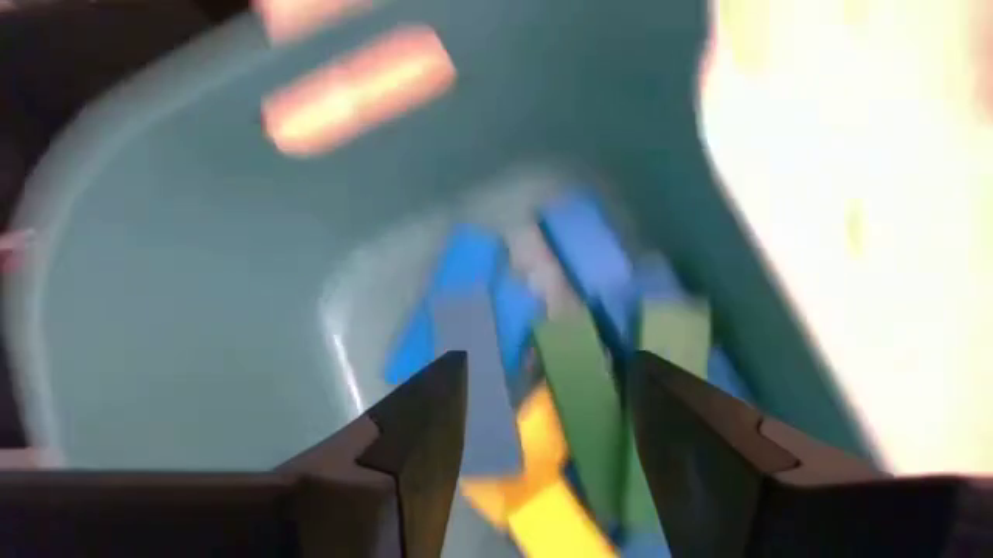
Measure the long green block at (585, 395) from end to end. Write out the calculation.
Physical span ≈ 7.1 cm
Edge pixels: (560, 317), (620, 504)
Span in the image = √((620 - 560)² + (504 - 317)²) = 196 px
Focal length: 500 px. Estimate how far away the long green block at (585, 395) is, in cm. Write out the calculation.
Distance from the camera = focal length · physical span / span in the image = 500 · 7.1 / 196 = 18.1 cm
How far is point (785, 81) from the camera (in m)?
0.23
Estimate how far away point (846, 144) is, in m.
0.22
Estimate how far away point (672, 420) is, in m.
0.08
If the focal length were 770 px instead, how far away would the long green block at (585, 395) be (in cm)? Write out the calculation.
Distance from the camera = focal length · physical span / span in the image = 770 · 7.1 / 196 = 27.9 cm
